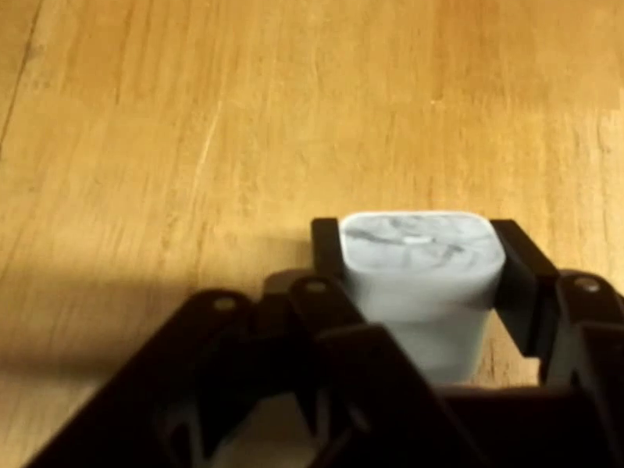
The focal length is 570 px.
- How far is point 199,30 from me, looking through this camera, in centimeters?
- ~21.9 cm
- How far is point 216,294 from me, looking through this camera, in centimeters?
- ~11.7 cm
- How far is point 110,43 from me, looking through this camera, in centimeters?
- ~21.4 cm
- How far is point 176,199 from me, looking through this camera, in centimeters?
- ~19.4 cm
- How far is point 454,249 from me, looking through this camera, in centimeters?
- ~14.9 cm
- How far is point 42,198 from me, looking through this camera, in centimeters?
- ~19.1 cm
